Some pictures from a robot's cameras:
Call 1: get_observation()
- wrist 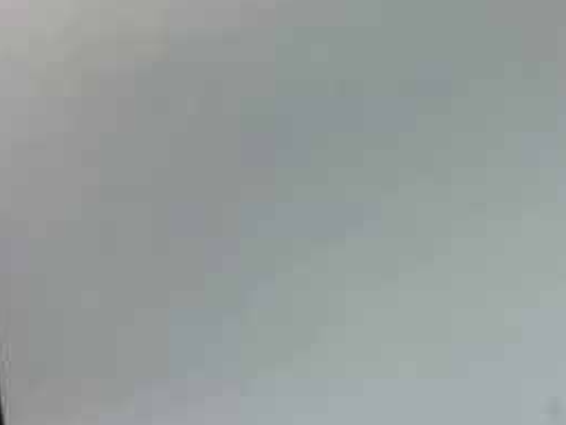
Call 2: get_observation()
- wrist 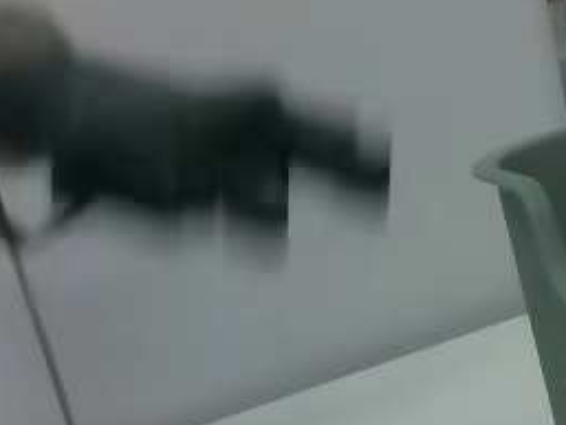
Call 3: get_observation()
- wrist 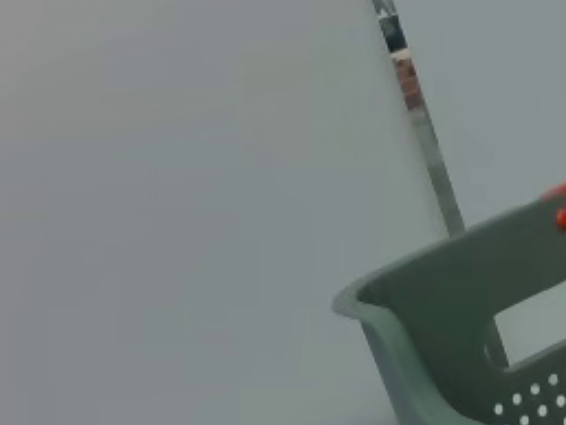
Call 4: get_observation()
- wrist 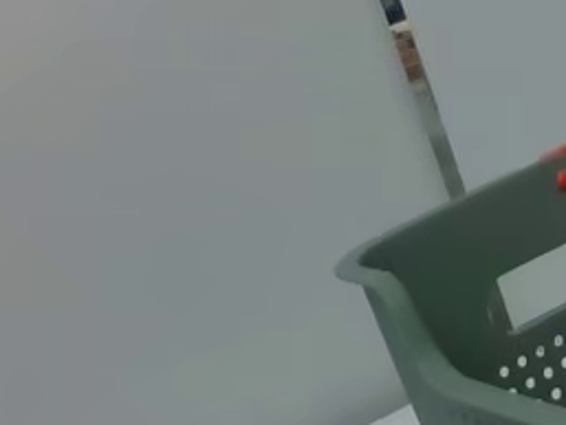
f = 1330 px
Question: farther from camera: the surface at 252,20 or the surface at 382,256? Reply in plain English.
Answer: My answer is the surface at 252,20.

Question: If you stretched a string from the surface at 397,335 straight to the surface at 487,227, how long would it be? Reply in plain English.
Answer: It's about 11 cm.

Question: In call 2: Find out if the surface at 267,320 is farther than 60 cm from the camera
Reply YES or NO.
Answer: YES

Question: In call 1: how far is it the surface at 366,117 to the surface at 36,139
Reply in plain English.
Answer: approx 7 cm

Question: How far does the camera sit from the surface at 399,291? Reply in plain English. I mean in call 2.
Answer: About 94 cm from the camera.

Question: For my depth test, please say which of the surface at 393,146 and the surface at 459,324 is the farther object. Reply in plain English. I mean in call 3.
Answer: The surface at 393,146 is farther.

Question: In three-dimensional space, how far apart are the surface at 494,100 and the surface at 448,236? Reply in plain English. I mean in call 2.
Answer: About 10 cm, straight-line.

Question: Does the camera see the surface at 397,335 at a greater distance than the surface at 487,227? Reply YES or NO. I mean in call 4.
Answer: NO

